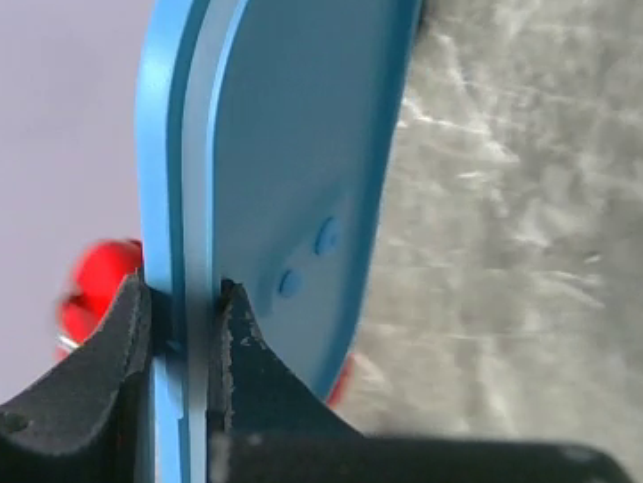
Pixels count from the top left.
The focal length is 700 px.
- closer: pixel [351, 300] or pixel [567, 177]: Pixel [351, 300].
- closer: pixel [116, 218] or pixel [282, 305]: Pixel [282, 305].
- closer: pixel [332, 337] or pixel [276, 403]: Pixel [276, 403].
